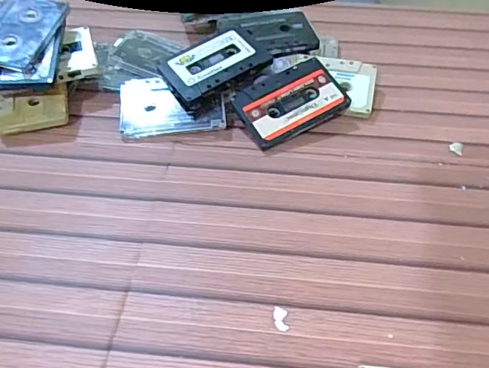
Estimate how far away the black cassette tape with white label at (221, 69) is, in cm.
46.4
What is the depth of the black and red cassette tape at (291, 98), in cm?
44.4
